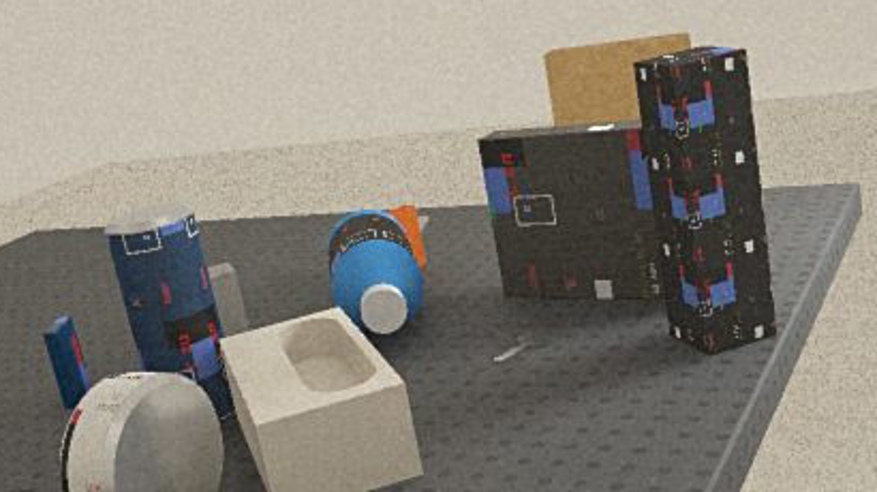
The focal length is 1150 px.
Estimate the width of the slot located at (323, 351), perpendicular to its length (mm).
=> 38 mm
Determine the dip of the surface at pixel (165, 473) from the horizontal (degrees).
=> 90 degrees
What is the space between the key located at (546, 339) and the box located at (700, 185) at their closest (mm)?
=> 68 mm
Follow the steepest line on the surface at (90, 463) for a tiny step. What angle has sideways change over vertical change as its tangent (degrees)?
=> 26 degrees
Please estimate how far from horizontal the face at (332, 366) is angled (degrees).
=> 1 degree
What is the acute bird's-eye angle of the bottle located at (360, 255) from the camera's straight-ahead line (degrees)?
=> 4 degrees
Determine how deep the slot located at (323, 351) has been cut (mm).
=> 25 mm
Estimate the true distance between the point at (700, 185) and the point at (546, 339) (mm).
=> 149 mm
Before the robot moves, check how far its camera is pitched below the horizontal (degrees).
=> 15 degrees
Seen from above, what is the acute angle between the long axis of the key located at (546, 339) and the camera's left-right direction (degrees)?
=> 44 degrees
